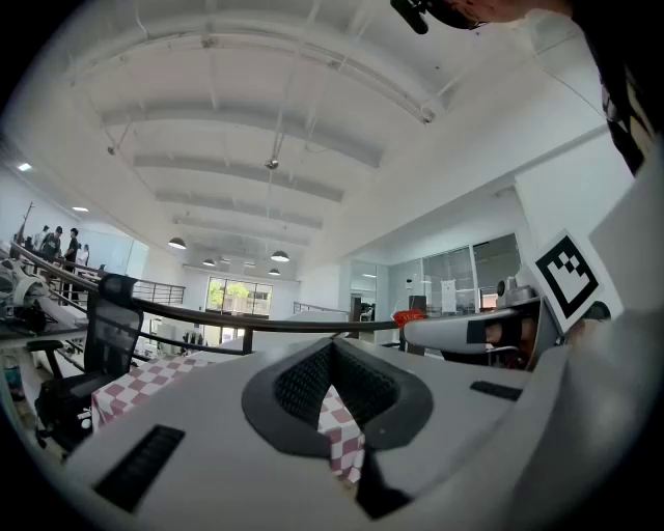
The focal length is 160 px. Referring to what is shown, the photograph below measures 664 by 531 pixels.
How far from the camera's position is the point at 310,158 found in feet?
9.026

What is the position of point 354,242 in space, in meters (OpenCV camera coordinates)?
(0.449, -0.440, 3.133)

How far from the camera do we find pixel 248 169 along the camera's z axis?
3129mm

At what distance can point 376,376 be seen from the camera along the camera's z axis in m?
0.064

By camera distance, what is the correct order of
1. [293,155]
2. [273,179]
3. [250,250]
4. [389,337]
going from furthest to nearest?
1. [250,250]
2. [389,337]
3. [273,179]
4. [293,155]

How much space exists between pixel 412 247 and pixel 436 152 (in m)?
1.832

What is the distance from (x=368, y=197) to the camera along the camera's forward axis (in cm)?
289.0

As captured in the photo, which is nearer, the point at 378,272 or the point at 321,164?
the point at 321,164

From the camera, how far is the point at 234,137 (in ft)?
7.343

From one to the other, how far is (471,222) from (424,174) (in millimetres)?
1012

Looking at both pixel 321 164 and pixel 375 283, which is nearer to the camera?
pixel 321 164

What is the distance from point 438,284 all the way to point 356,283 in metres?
2.057

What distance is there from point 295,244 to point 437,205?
512.5 cm

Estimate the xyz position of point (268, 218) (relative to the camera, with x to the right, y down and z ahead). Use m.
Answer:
(-1.990, -1.420, 4.575)

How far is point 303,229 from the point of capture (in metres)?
5.397

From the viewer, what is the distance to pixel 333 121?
1934mm

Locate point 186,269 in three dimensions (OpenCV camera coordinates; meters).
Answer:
(-5.835, 0.215, 4.926)

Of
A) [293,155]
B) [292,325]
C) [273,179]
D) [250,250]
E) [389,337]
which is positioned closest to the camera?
[292,325]

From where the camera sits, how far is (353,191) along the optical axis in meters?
3.566

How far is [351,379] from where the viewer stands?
0.081 meters

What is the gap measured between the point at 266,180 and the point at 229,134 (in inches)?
51.16

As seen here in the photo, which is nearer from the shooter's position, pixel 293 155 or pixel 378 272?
pixel 293 155

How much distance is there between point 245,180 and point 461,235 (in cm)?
486.0
